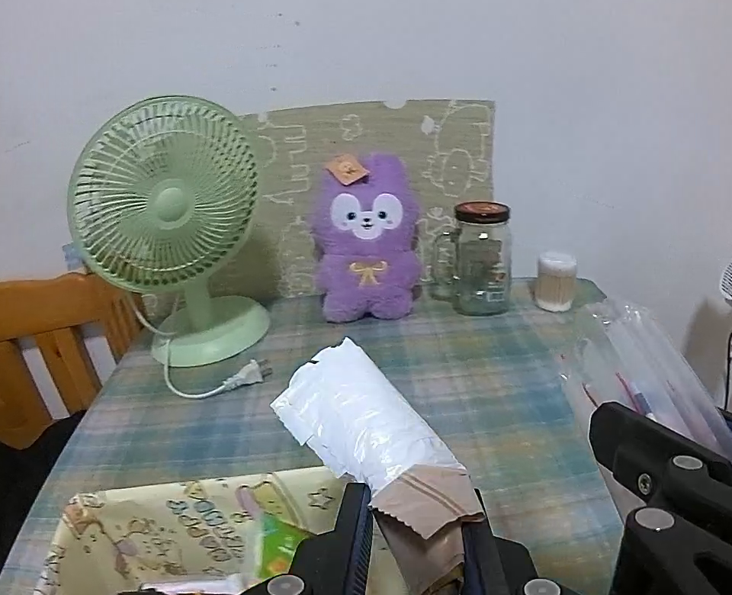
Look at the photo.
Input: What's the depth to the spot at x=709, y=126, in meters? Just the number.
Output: 0.612
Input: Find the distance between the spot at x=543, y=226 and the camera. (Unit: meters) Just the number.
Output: 0.689
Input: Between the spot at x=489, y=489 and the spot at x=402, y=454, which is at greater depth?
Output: spot at x=489, y=489
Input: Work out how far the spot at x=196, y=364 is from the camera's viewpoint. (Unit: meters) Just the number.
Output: 0.556
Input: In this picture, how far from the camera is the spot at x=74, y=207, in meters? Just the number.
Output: 0.408
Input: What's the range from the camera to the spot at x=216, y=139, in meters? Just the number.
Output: 0.456
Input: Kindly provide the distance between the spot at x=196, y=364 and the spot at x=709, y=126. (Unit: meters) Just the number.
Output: 0.883
